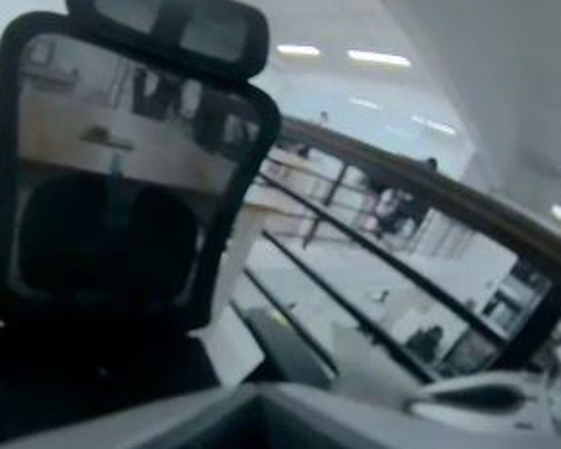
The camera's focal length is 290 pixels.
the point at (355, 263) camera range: 3.11 m
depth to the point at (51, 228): 0.38 m
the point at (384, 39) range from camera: 3.96 m
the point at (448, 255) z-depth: 5.07 m
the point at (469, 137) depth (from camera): 3.93 m
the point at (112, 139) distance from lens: 0.42 m
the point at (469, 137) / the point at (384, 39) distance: 1.94 m
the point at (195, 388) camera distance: 0.50 m
